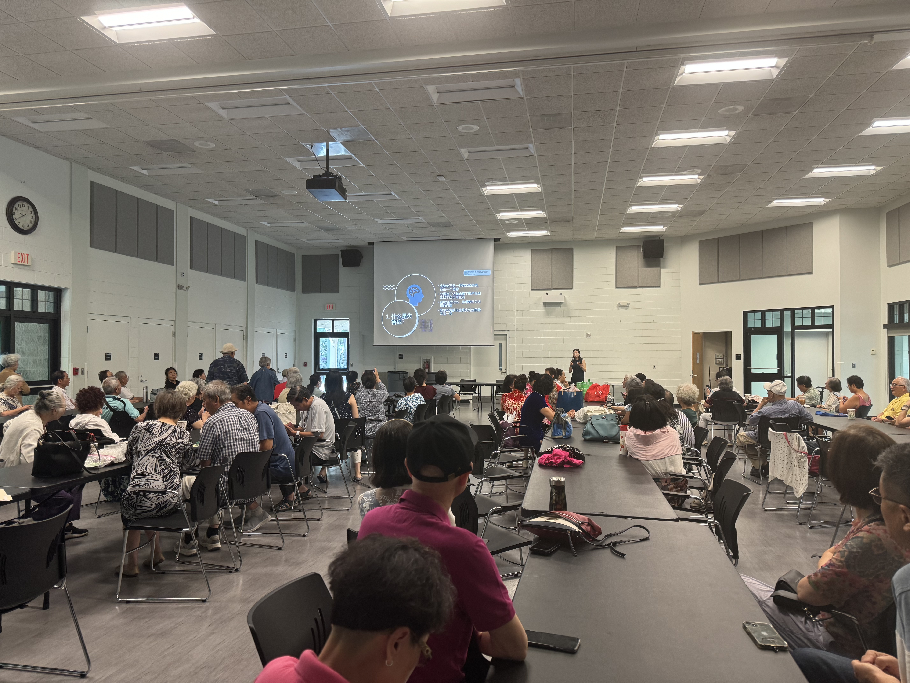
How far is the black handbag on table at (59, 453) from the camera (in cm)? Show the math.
Edges: (34, 449), (90, 449)
True size ~ 33.9 cm
Size in pixels = 90 - 34 = 56 px
Focal length ~ 570 px
Distance = focal length * true size / size in pixels = 570 * 33.9 / 56 = 345.1 cm
